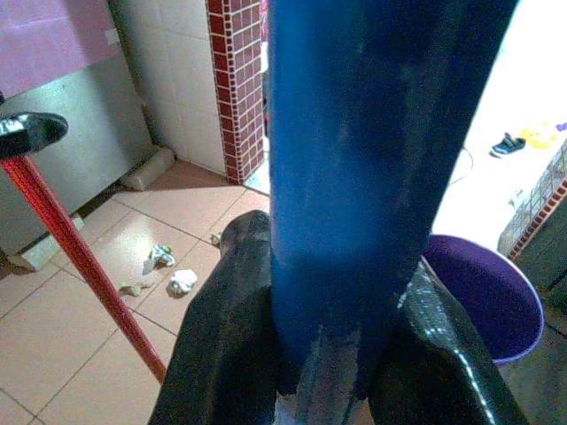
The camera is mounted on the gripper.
the surface at (36, 45) vs the surface at (57, 233) depth delta: 0.514 metres
the surface at (288, 346) range from camera: 0.060 metres
camera-to-surface at (257, 113) distance: 1.249 metres
